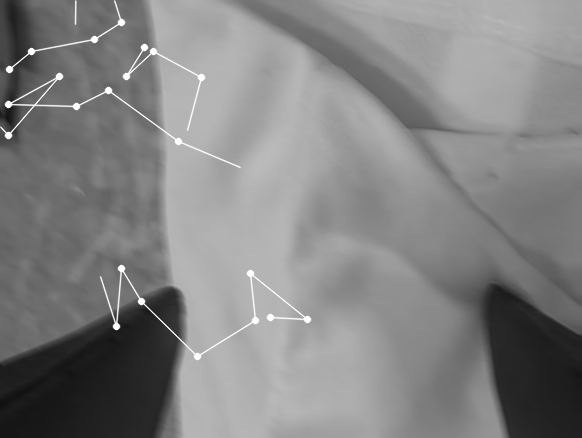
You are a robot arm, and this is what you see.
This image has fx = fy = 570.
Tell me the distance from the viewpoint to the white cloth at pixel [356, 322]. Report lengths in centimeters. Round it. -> ~17 centimeters
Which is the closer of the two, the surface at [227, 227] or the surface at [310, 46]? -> the surface at [310, 46]
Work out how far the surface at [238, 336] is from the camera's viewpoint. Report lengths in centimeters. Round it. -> ~22 centimeters
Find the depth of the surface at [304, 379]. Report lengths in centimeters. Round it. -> ~19 centimeters
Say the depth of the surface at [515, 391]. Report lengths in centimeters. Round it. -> ~11 centimeters
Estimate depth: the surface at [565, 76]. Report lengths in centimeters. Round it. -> ~12 centimeters
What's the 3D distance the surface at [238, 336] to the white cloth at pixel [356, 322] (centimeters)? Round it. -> ~6 centimeters
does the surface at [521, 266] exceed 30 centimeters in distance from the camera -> nope
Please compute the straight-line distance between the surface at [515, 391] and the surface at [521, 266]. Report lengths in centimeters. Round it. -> ~3 centimeters
